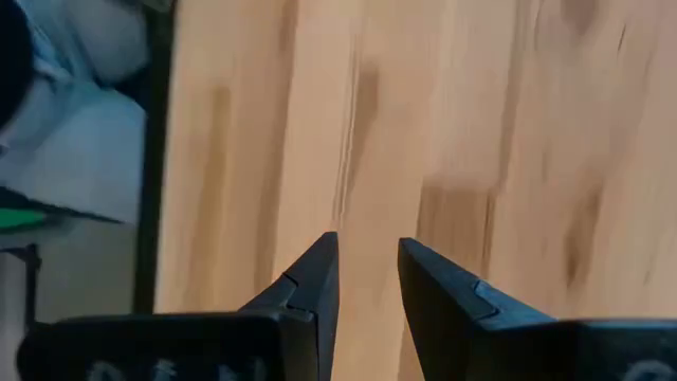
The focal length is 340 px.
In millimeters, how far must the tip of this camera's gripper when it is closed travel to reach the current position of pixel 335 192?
108

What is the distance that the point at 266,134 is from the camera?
0.747 ft

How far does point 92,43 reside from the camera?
0.899 ft

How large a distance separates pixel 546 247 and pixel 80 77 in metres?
0.361

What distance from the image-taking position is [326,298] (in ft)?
0.224

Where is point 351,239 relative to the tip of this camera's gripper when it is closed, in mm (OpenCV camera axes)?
(-7, 12, 103)

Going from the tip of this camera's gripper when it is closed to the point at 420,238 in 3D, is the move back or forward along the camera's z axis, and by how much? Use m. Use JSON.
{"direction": "forward", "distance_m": 0.090}

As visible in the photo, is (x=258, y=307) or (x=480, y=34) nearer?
(x=258, y=307)

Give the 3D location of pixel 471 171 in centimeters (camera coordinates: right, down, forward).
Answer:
(7.0, -1.0, 19.1)

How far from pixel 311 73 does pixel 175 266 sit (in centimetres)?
17.1

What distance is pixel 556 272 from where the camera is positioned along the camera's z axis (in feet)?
0.588

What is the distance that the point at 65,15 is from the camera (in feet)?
0.895

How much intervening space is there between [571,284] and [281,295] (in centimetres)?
17.3

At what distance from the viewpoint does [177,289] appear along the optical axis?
0.830ft

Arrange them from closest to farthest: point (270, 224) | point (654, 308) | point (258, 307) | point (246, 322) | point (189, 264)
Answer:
point (246, 322) → point (258, 307) → point (654, 308) → point (270, 224) → point (189, 264)

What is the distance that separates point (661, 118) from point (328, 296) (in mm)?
190

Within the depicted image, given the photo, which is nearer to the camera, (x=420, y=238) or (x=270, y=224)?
(x=420, y=238)

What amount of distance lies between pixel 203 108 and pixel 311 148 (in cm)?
8.8

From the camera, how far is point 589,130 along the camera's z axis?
17.3 cm

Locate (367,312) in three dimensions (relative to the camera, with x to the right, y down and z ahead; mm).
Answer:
(13, 75, 210)

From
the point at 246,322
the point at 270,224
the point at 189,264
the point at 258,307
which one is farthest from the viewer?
the point at 189,264

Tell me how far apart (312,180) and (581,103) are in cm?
15.3

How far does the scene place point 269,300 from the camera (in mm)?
64

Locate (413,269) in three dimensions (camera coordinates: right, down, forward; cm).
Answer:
(1.8, 2.1, 9.0)

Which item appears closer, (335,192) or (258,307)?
(258,307)

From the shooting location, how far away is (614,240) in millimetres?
171

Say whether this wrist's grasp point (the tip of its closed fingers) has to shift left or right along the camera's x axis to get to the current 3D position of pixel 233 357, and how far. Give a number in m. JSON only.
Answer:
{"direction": "left", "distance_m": 0.022}
